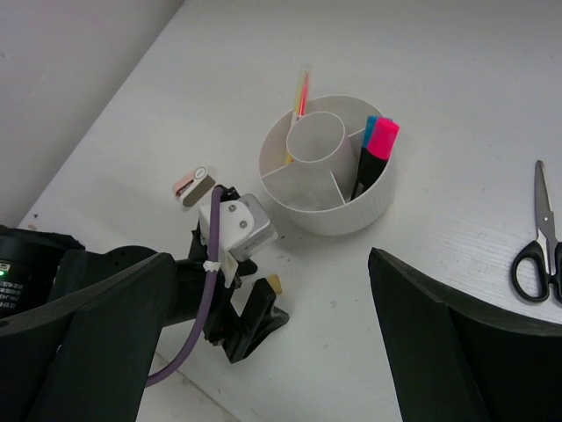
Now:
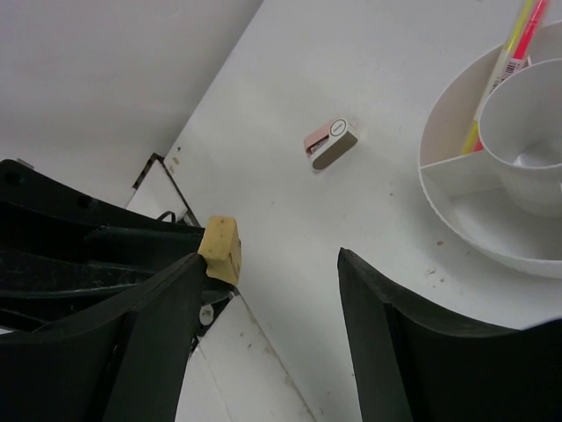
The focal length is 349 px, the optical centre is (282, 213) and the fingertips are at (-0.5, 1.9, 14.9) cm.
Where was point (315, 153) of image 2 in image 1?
[183, 194]
